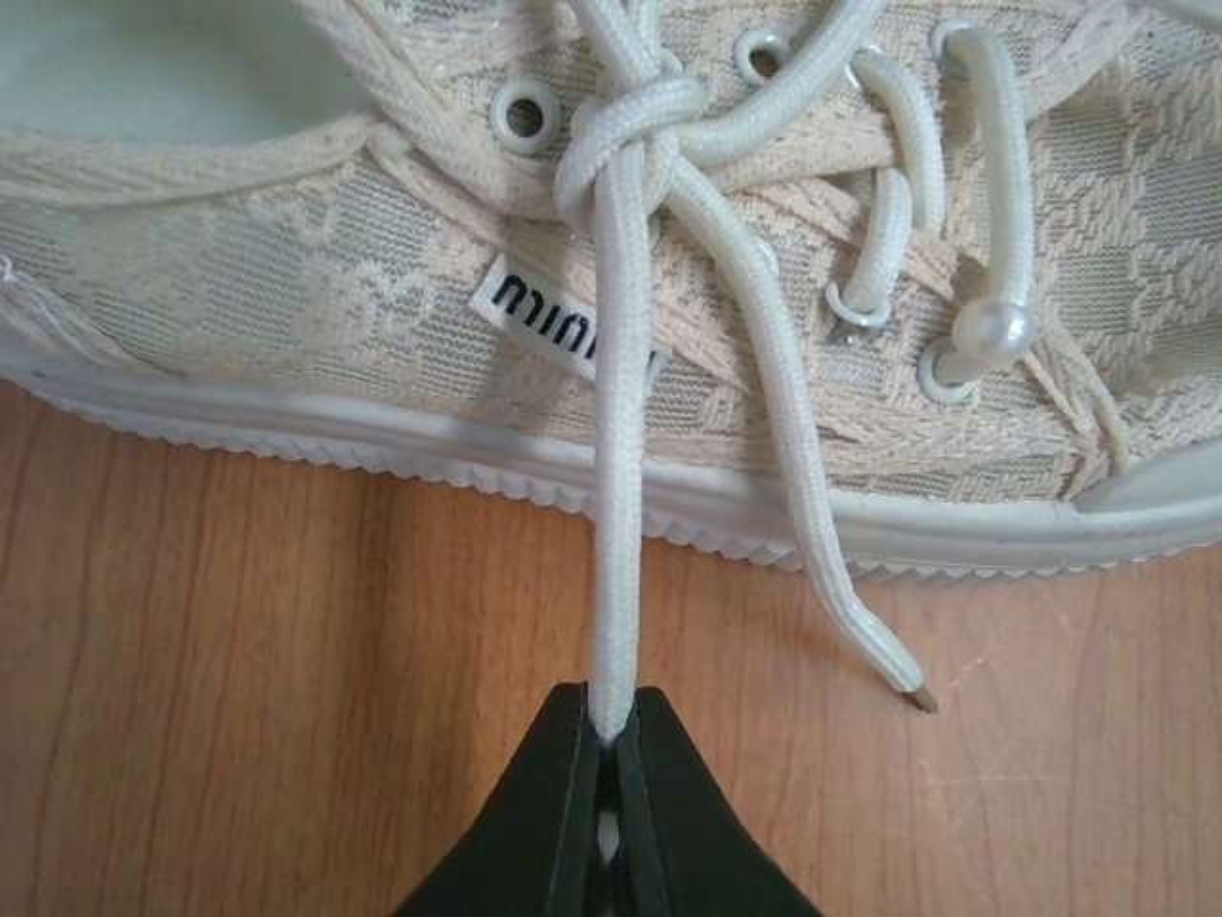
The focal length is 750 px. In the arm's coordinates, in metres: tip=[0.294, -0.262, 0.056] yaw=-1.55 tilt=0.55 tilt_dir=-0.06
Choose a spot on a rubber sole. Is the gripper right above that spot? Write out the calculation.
Rubber sole: at (718, 511)
Where the gripper would land: (609, 731)
Error right in the picture ≈ 0.017 m
Error up in the picture ≈ 0.030 m
Picture right, in the arm's axes = (cos(yaw), sin(yaw)) = (cos(-1.55), sin(-1.55)) = (0.021, -1.000)
Picture up, in the arm's axes = (-sin(yaw), cos(yaw)) = (1.000, 0.021)
Move = error right · picture right + error up · picture up = 0.017 · (0.021, -1.000) + 0.030 · (1.000, 0.021) = (0.030, -0.016) m
New position = tip + move = (0.294, -0.262) + (0.030, -0.016) = (0.324, -0.278) m
Length of the move = √(0.030² + (-0.016)²) = 0.034 m
Lined up (within 0.02 m)? 0.034 ≥ 0.02, so no
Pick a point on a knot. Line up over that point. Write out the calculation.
Knot: at (642, 115)
Where the gripper would land: (609, 731)
Error right in the picture ≈ 0.002 m
Error up in the picture ≈ 0.071 m
Picture right, in the arm's axes = (cos(yaw), sin(yaw)) = (cos(-1.55), sin(-1.55)) = (0.021, -1.000)
Picture up, in the arm's axes = (-sin(yaw), cos(yaw)) = (1.000, 0.021)
Move = error right · picture right + error up · picture up = 0.002 · (0.021, -1.000) + 0.071 · (1.000, 0.021) = (0.071, -0.001) m
New position = tip + move = (0.294, -0.262) + (0.071, -0.001) = (0.365, -0.263) m
Length of the move = √(0.071² + (-0.001)²) = 0.071 m
Already lined up (within 0.02 m)? 0.071 ≥ 0.02, so no
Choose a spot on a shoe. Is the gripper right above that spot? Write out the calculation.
Shoe: at (298, 224)
Where the gripper would land: (609, 731)
Error right in the picture ≈ -0.037 m
Error up in the picture ≈ 0.061 m
Picture right, in the arm's axes = (cos(yaw), sin(yaw)) = (cos(-1.55), sin(-1.55)) = (0.021, -1.000)
Picture up, in the arm's axes = (-sin(yaw), cos(yaw)) = (1.000, 0.021)
Move = error right · picture right + error up · picture up = -0.037 · (0.021, -1.000) + 0.061 · (1.000, 0.021) = (0.060, 0.038) m
New position = tip + move = (0.294, -0.262) + (0.060, 0.038) = (0.354, -0.224) m
Length of the move = √(0.060² + 0.038²) = 0.071 m
Lined up (within 0.02 m)? 0.071 ≥ 0.02, so no
